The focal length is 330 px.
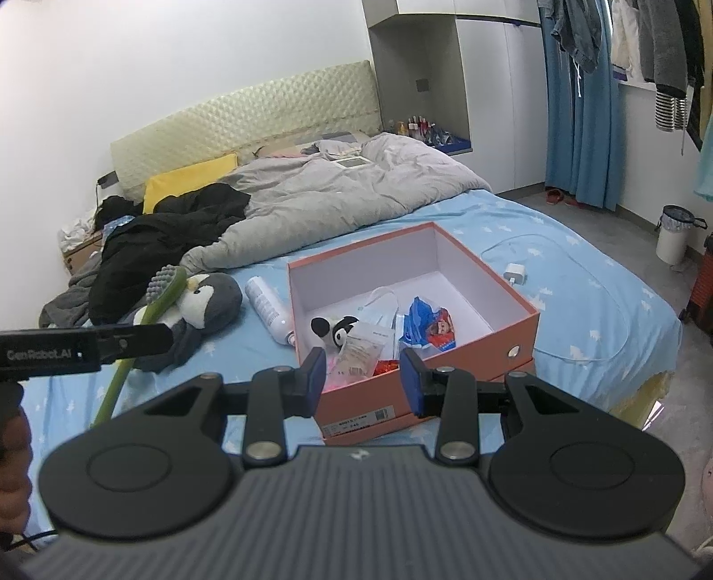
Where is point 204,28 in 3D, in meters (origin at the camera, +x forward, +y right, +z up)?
(1.514, -1.022, 1.614)

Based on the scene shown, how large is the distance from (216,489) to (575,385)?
517mm

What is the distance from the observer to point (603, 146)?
63.06 inches

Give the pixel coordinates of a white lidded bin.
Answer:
(675, 239)

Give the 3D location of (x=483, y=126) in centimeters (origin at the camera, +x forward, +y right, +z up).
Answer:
(184.2, 76.5, 94.9)

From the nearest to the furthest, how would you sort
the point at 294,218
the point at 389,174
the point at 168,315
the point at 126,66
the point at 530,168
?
the point at 168,315
the point at 294,218
the point at 389,174
the point at 126,66
the point at 530,168

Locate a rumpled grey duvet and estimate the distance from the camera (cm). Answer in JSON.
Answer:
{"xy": [339, 201], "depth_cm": 92.3}

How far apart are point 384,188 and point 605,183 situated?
1.76 m

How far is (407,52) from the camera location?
1.88 metres

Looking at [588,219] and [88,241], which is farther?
[588,219]

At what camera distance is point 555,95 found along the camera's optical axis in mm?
1779

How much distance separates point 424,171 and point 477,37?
1212 millimetres

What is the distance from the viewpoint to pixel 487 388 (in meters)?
0.09

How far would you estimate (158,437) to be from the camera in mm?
53

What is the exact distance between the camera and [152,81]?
1.57m

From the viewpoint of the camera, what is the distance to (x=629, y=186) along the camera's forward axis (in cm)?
163.9

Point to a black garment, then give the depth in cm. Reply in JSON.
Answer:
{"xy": [165, 237], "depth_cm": 82.8}

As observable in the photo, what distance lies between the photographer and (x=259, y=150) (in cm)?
189.2

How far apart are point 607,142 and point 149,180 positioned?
296.7cm

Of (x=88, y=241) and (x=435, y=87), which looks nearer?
(x=88, y=241)
